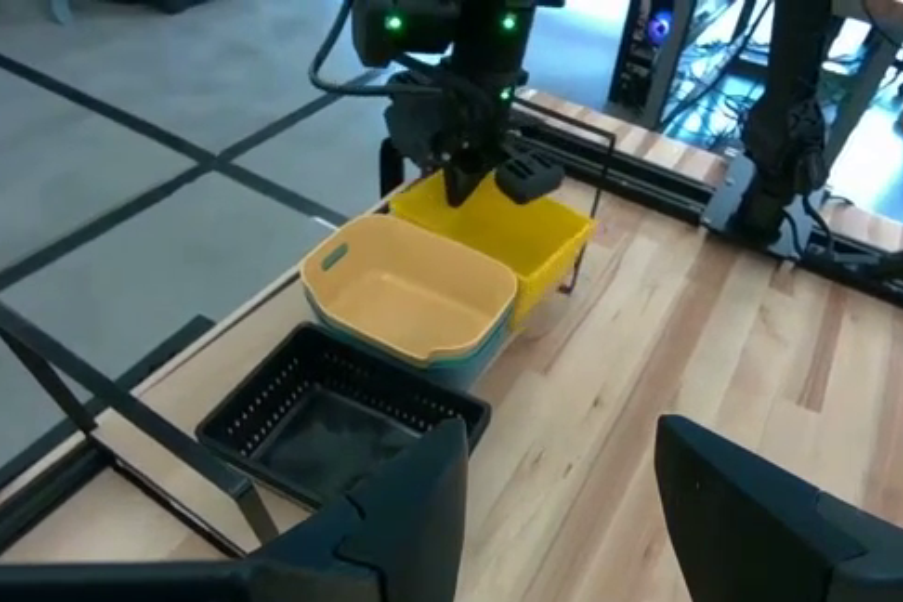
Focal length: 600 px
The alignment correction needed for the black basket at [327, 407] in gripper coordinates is 15.1cm left and 15.5cm down.
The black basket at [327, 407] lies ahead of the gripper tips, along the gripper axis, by 32.9cm.
